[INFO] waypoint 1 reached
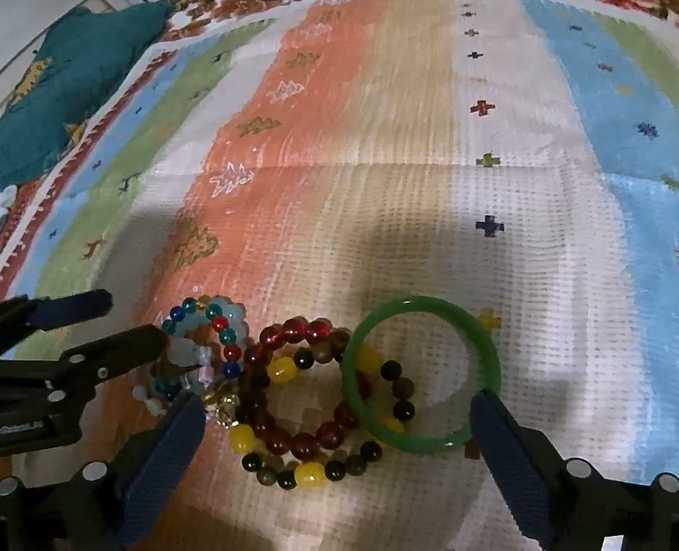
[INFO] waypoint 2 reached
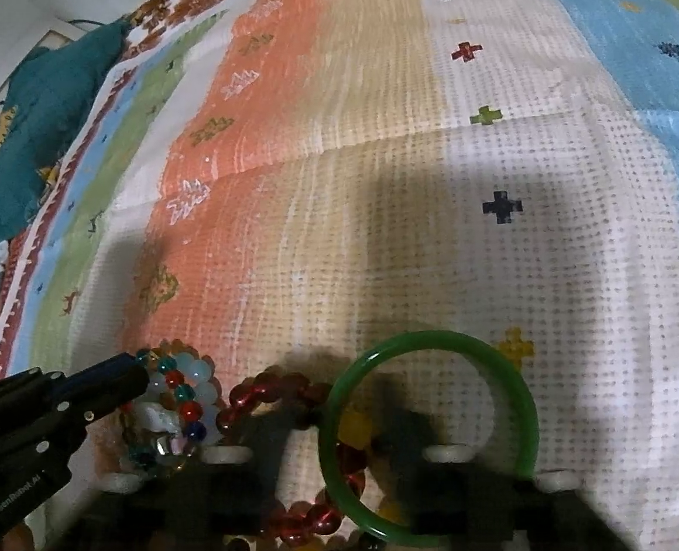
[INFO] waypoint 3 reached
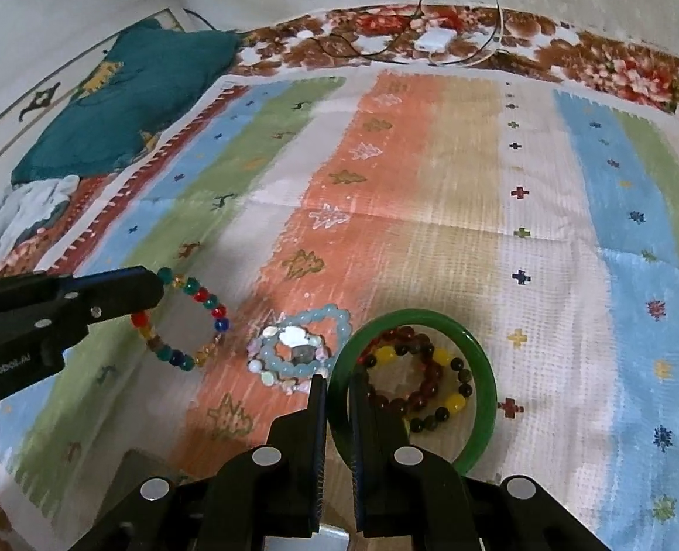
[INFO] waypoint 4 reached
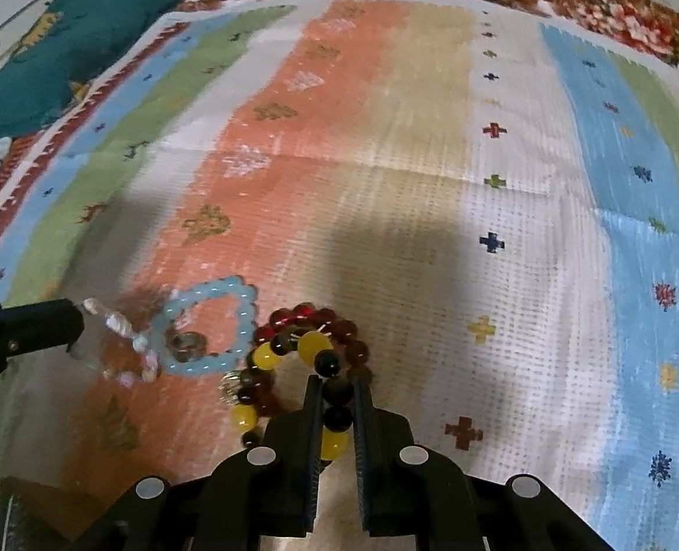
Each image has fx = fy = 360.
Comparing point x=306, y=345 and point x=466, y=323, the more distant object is point x=466, y=323.
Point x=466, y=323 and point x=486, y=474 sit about 8.1 cm from each other.
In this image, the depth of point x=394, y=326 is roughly 19.2 cm.
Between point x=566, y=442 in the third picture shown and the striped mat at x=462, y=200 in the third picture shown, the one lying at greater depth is the striped mat at x=462, y=200 in the third picture shown.
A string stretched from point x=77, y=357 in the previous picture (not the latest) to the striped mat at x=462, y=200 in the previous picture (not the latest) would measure 43.7 cm.
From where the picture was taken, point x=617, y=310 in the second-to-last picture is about 23.6 cm away.
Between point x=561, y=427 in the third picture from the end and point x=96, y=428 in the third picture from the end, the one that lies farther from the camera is point x=96, y=428 in the third picture from the end.
